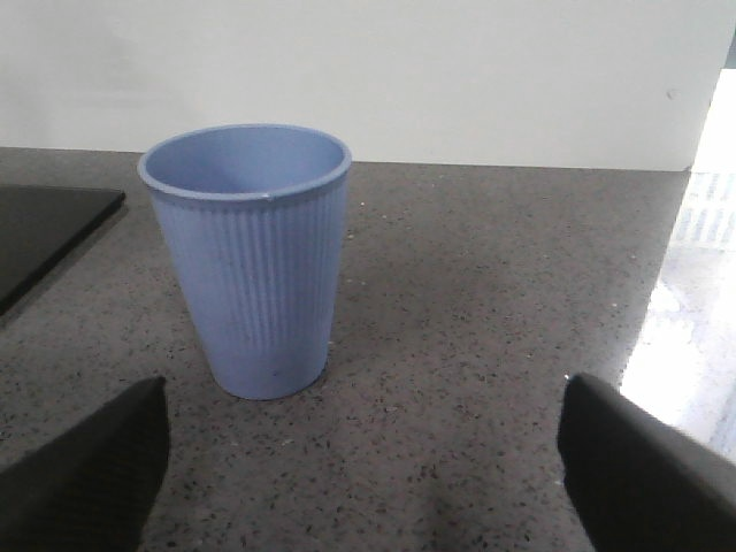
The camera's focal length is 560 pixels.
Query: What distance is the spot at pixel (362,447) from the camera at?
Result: Close to 23.7 cm.
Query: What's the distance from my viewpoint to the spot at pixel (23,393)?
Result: It's about 26.4 cm away.
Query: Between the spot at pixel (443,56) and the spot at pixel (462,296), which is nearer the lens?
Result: It's the spot at pixel (462,296).
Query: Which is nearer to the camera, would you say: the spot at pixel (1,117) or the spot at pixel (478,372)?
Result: The nearer one is the spot at pixel (478,372).
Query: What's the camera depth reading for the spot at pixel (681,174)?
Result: The spot at pixel (681,174) sits about 49.3 cm away.
